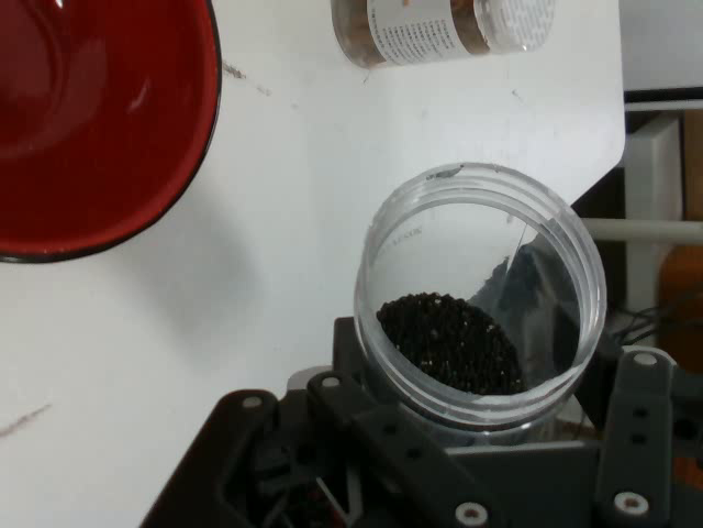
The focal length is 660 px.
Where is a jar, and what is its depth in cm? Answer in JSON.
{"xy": [379, 32], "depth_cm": 40.0}
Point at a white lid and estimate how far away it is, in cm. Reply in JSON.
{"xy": [513, 24], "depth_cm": 35.6}
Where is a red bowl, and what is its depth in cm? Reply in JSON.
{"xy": [111, 83], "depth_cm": 29.4}
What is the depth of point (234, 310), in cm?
38.3
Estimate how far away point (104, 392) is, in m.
0.329
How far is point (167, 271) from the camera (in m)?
0.348
